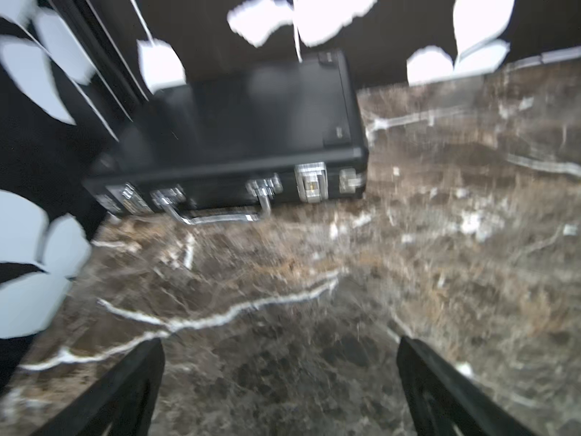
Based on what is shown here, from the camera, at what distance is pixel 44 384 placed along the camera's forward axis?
0.629 ft

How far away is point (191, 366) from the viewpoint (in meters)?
0.18

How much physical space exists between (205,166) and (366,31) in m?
0.31

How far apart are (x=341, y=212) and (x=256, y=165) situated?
9.5cm

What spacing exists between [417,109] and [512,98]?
4.20 inches

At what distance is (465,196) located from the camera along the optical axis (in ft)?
0.77

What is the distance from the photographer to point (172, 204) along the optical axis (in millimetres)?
268

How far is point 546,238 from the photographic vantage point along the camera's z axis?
199 mm

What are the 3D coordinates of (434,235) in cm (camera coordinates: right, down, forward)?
(12.3, 1.4, 21.6)

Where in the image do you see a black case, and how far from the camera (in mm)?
(240, 124), 259 mm

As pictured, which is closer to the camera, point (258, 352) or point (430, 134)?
point (258, 352)

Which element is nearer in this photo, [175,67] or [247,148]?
[247,148]

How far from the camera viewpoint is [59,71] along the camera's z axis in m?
0.31

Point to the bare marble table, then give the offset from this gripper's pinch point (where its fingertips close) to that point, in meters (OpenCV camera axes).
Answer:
(467, 264), offset (0.142, -0.014, 0.100)

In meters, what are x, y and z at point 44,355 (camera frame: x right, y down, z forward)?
(-0.214, 0.112, 0.206)

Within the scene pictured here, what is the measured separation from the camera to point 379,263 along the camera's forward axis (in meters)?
0.21

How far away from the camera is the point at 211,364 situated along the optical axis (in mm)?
182

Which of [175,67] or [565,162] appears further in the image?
[175,67]

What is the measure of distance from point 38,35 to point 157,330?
14.91 inches
